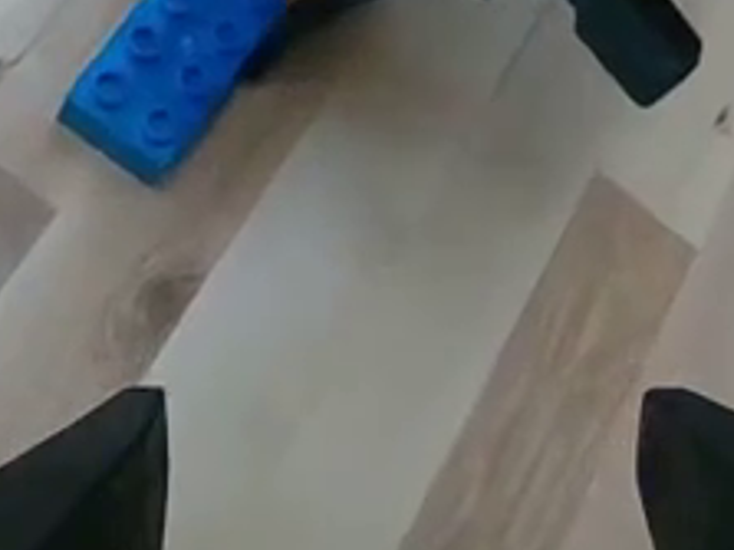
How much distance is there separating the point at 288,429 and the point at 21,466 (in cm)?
21.3

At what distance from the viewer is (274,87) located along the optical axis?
31.1 centimetres

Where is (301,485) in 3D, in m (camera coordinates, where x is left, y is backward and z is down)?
(0.019, -0.294, 0.058)

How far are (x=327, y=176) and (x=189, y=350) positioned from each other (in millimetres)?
67

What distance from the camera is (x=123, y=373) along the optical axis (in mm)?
279

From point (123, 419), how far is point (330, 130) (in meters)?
0.23

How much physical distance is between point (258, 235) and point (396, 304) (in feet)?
0.15

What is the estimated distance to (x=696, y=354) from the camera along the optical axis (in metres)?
0.36

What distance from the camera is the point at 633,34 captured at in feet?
0.85

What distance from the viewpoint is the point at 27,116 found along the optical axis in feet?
0.92

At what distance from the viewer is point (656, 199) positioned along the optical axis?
363 millimetres

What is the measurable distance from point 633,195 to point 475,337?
7.9cm

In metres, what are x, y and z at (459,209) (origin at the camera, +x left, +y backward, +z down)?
(-0.028, -0.330, -0.020)

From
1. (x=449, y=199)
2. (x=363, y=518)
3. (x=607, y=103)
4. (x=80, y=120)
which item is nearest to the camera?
(x=80, y=120)

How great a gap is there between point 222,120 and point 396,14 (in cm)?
6.9

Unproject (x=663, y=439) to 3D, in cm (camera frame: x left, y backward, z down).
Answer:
(-2.7, -10.0, 1.5)

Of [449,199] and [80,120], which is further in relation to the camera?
[449,199]

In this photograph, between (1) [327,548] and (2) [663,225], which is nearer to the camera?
(1) [327,548]

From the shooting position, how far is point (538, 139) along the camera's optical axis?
347mm

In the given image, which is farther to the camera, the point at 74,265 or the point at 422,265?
the point at 422,265

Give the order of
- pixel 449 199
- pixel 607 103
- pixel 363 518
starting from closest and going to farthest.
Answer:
pixel 363 518 → pixel 449 199 → pixel 607 103

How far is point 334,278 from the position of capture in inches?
12.14

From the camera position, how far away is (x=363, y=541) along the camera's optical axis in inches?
11.75
